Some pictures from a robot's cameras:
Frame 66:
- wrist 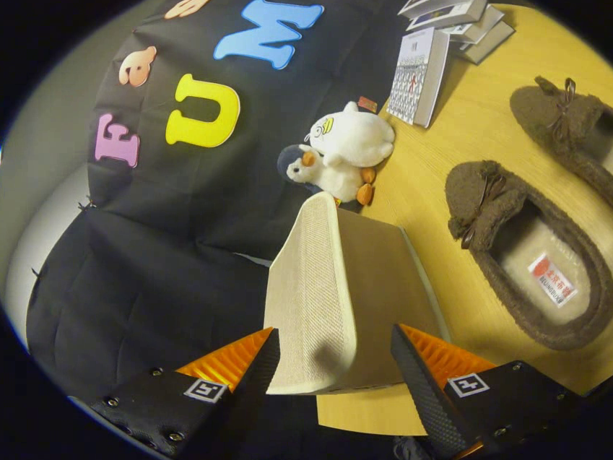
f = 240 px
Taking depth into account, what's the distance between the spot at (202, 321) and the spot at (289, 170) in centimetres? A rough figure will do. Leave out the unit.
74
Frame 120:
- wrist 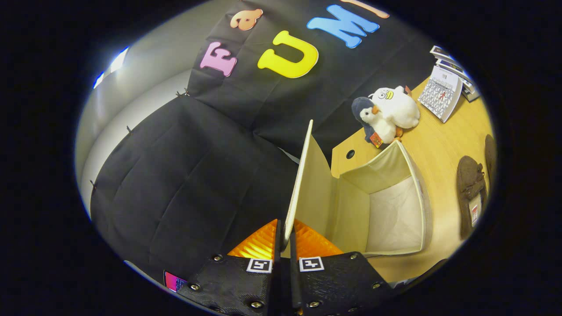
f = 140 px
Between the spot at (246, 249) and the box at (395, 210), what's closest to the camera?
spot at (246, 249)
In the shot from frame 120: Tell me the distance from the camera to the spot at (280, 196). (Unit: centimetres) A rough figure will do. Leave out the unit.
90
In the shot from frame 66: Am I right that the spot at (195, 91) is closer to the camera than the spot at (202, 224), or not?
Yep
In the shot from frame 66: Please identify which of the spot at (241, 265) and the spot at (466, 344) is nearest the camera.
spot at (466, 344)
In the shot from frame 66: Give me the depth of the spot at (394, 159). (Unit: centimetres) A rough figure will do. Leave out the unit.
46
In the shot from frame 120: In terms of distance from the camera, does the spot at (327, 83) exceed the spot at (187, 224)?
Yep
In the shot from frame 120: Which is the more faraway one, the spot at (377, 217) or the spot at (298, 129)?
spot at (298, 129)
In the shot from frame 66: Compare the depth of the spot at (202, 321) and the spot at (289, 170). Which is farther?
spot at (202, 321)
